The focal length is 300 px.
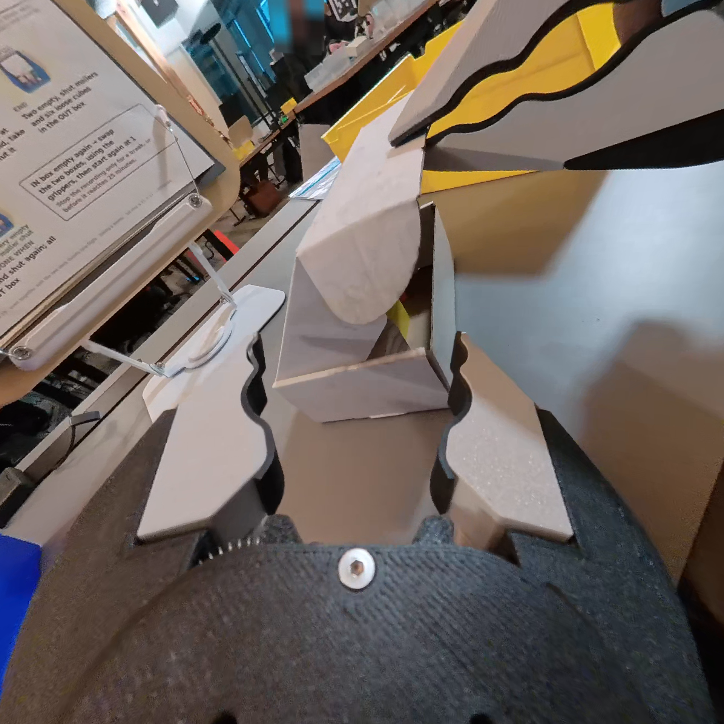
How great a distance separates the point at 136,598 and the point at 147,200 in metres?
0.339

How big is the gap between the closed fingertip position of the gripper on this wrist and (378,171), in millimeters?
69

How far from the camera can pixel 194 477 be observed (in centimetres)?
6.9

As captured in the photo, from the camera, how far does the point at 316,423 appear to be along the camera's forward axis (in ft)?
0.764

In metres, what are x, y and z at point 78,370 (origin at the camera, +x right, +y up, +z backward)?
(-1.527, -0.048, -1.635)

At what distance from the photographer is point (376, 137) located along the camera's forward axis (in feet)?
0.480

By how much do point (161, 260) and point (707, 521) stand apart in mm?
393

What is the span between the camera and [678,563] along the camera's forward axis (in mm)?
104

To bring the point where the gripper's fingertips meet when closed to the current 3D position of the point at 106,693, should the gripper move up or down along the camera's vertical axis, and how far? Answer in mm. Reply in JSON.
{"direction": "down", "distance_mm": 56}

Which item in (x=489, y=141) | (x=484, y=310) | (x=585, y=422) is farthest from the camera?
(x=484, y=310)

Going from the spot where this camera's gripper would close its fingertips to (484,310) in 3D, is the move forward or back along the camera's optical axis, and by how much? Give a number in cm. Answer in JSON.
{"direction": "forward", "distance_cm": 6.3}

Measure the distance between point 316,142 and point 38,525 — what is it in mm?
2791

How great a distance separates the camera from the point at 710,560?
0.332ft

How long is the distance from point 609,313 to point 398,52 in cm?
288.8

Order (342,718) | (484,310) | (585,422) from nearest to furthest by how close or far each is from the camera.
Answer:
(342,718), (585,422), (484,310)

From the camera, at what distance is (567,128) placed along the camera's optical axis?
0.326 feet

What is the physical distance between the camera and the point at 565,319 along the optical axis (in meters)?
0.180

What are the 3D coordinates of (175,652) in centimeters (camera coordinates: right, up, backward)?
(-2.5, -4.0, -4.1)

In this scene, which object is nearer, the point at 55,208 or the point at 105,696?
the point at 105,696

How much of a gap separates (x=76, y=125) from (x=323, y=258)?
32.5 centimetres

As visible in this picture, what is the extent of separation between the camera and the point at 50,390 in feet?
5.196

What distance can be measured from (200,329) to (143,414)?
147 millimetres

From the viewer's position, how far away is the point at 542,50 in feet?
0.698

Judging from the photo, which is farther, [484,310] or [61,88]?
[61,88]

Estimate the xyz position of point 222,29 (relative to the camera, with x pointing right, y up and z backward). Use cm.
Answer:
(-223.8, 534.5, -487.9)

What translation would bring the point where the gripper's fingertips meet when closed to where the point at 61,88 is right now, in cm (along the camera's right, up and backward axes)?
(-25.7, 21.9, -10.7)

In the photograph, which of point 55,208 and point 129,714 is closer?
point 129,714
